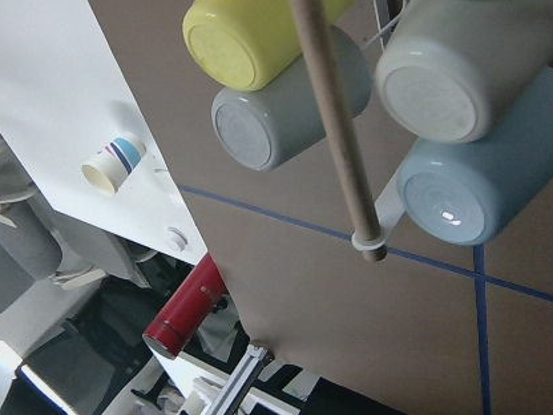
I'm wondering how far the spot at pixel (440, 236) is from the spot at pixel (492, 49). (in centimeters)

approximately 11.2 cm

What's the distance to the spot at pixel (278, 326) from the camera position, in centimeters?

approximately 97.0 cm

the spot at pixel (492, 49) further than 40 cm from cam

nope

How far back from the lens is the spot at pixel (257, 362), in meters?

approximately 1.037 m

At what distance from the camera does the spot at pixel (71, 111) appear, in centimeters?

approximately 106.2 cm

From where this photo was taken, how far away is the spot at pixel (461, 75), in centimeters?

approximately 25.0 cm

